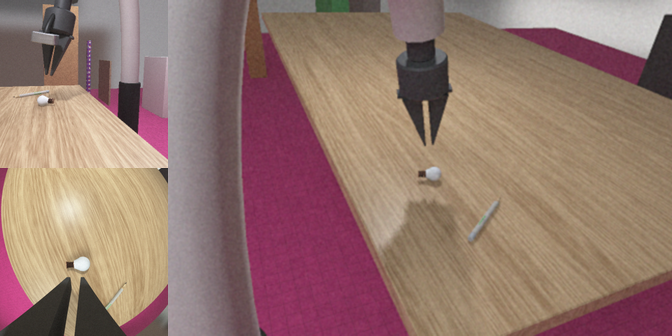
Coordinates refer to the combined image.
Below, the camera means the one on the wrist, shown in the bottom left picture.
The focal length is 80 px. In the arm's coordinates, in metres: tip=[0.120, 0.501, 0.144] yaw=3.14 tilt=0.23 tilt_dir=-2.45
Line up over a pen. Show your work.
Pen: pixel (115, 297)
Going straight down, the gripper lands at: (73, 267)
Gap right in the image ≈ 0.098 m
Gap up in the image ≈ -0.094 m
Image right, in the arm's axes = (cos(yaw), sin(yaw)) = (cos(3.14), sin(3.14)) = (-1.000, 0.002)
Image up, in the arm's axes = (-sin(yaw), cos(yaw)) = (-0.002, -1.000)
Move = gap right * image right + gap up * image up = 0.098 * (-1.000, 0.002) + (-0.094) * (-0.002, -1.000) = (-0.098, 0.094) m
New position = tip + move = (0.120, 0.501) + (-0.098, 0.094) = (0.022, 0.595) m
Length of the move = sqrt((-0.098)^2 + 0.094^2) = 0.136 m
Already lined up (within 0.02 m)? 0.136 >= 0.02, so no
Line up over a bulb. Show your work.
Bulb: pixel (79, 264)
Going straight down, the gripper lands at: (73, 267)
Gap right in the image ≈ 0.010 m
Gap up in the image ≈ 0.007 m
Image right, in the arm's axes = (cos(yaw), sin(yaw)) = (cos(3.14), sin(3.14)) = (-1.000, 0.002)
Image up, in the arm's axes = (-sin(yaw), cos(yaw)) = (-0.002, -1.000)
Move = gap right * image right + gap up * image up = 0.010 * (-1.000, 0.002) + 0.007 * (-0.002, -1.000) = (-0.010, -0.007) m
New position = tip + move = (0.120, 0.501) + (-0.010, -0.007) = (0.110, 0.494) m
Length of the move = sqrt((-0.010)^2 + (-0.007)^2) = 0.012 m
Already lined up (within 0.02 m)? 0.012 < 0.02, so yes
